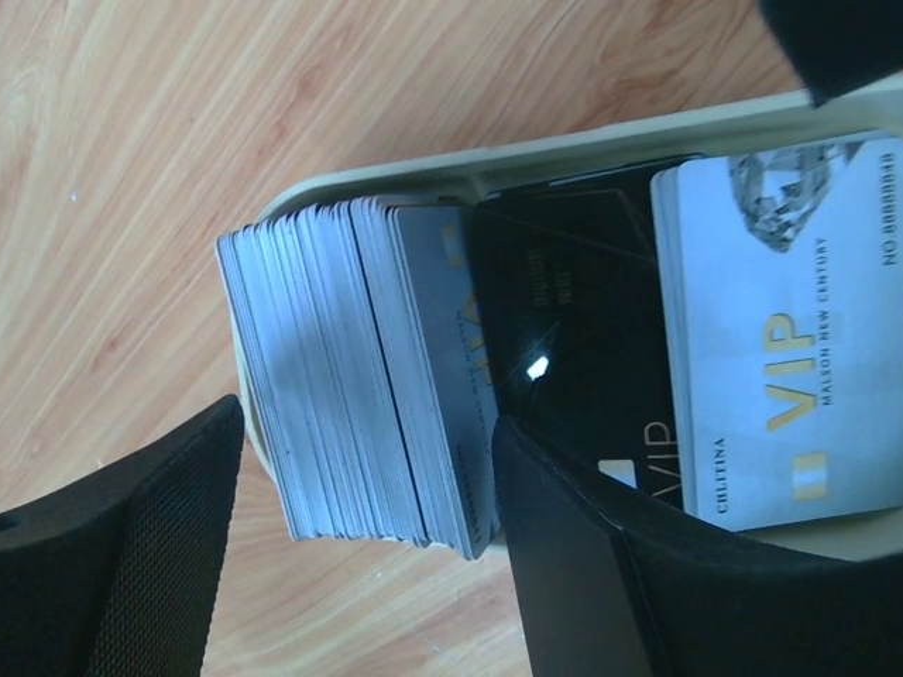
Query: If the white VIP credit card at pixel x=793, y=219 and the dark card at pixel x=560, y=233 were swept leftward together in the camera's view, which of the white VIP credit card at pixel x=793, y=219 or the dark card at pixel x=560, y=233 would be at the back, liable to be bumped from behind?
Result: The white VIP credit card.
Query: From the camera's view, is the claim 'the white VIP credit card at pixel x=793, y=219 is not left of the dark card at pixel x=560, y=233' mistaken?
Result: No.
